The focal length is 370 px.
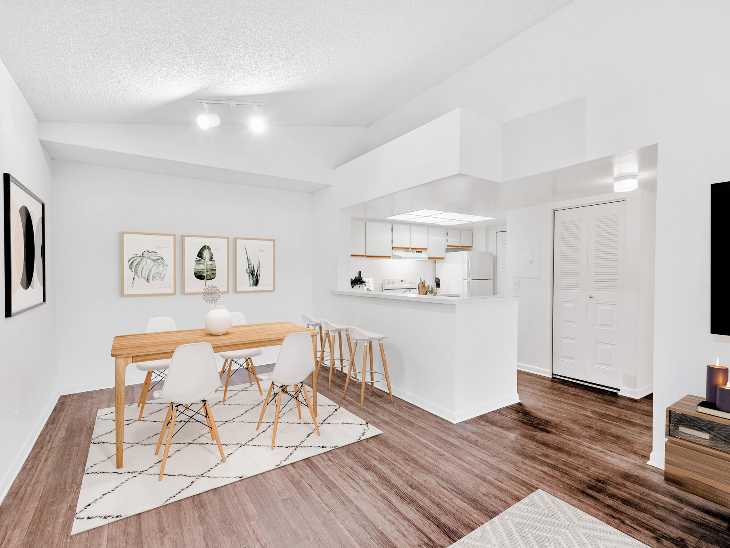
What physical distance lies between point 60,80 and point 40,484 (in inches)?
110

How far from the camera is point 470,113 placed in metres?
3.24

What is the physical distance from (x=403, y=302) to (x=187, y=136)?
3082 millimetres

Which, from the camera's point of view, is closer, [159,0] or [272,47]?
[159,0]

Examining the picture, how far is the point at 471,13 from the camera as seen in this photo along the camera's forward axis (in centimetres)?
292

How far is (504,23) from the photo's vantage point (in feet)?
10.4

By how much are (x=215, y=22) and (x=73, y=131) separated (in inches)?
89.3

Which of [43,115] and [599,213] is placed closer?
[43,115]

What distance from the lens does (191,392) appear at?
2.53 metres

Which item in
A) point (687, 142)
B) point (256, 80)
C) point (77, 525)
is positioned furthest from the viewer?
point (256, 80)

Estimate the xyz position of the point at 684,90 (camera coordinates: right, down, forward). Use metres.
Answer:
(2.05, -1.18, 2.39)

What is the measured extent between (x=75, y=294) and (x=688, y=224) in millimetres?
5610

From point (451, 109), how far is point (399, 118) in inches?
35.8

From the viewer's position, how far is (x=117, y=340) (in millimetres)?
3015

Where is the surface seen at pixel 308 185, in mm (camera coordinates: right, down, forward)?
(-814, -1267, 5280)

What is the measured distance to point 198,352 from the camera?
8.24 ft

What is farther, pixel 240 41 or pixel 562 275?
pixel 562 275

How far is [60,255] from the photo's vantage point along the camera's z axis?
398 cm

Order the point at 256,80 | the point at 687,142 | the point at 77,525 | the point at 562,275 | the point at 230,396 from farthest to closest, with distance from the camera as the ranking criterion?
the point at 562,275 > the point at 230,396 > the point at 256,80 > the point at 687,142 > the point at 77,525

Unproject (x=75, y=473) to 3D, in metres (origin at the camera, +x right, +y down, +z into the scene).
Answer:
(-1.96, 1.35, 2.45)

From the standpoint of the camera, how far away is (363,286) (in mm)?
5805

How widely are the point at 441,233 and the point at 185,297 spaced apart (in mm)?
4773

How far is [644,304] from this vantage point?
13.3 feet
